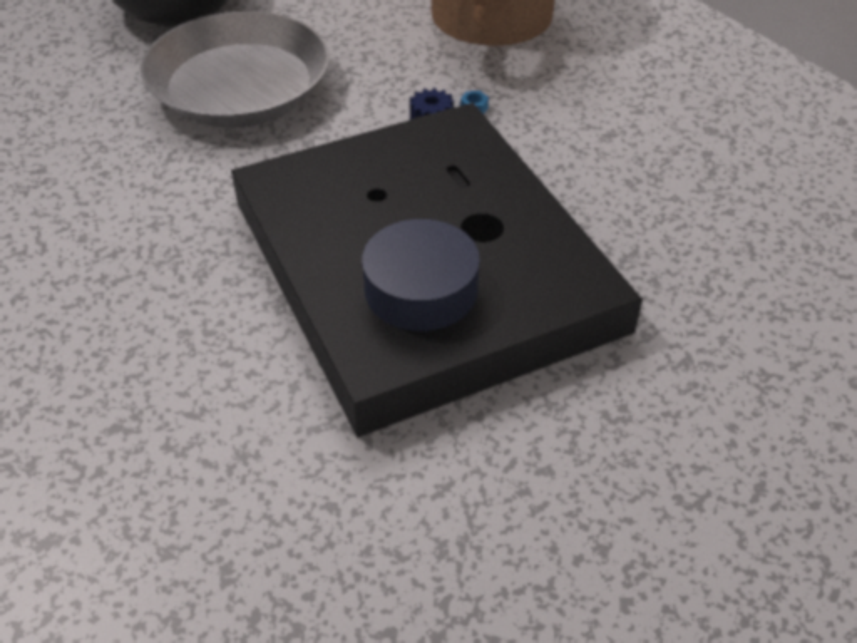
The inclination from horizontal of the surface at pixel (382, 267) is 0°.
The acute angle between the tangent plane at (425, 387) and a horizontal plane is 89°.
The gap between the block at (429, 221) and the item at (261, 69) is 4.0 centimeters.
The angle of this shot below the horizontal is 47°.
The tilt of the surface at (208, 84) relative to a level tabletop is 0°.
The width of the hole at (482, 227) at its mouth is 1.8 centimeters.
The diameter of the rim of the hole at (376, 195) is 0.9 centimeters.
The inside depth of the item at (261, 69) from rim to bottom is 1.3 centimeters.
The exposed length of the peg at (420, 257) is 1.7 centimeters.
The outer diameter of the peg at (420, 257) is 4.4 centimeters.
